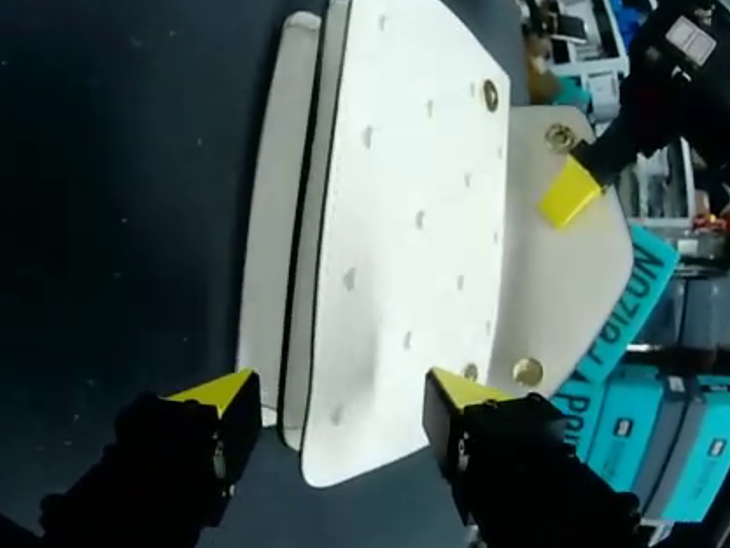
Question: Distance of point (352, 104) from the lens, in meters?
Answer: about 0.110 meters

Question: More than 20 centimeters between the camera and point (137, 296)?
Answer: no

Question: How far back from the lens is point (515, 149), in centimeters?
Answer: about 21.0 centimeters

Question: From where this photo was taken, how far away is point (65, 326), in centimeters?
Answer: about 9.2 centimeters

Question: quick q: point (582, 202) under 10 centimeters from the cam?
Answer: no

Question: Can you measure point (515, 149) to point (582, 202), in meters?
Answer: about 0.056 meters

